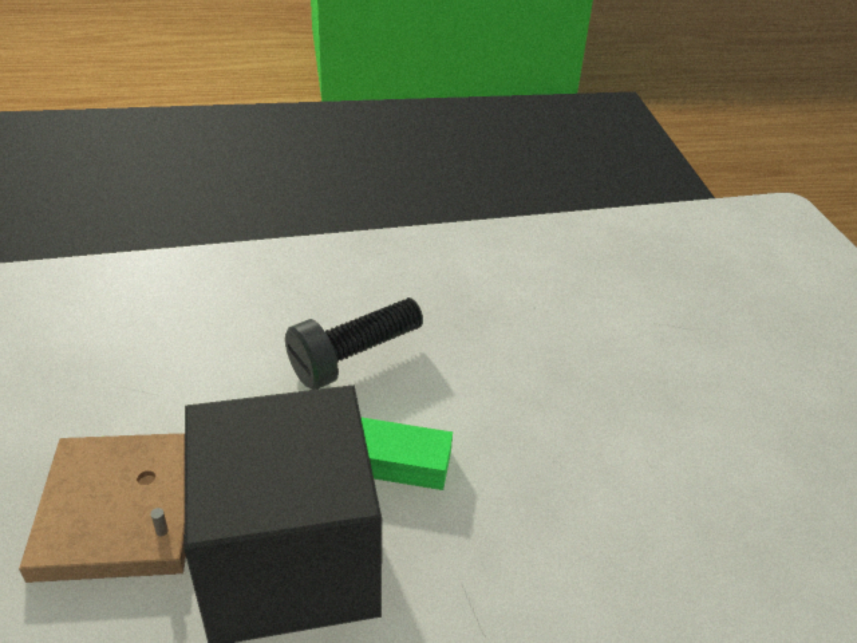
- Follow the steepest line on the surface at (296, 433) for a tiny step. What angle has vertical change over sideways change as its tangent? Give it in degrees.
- 0°
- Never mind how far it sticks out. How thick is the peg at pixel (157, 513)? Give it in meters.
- 0.005 meters
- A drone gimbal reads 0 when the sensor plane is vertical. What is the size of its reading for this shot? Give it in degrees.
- 41°
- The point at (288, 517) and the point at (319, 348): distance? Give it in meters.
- 0.116 meters
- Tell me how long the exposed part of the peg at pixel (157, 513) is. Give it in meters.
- 0.011 meters
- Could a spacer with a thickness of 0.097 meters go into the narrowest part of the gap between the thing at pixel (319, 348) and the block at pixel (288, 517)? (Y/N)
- N
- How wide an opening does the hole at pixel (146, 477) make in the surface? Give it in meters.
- 0.007 meters
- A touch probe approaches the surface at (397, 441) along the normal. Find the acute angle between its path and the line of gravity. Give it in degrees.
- 0°
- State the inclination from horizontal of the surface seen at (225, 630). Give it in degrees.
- 90°
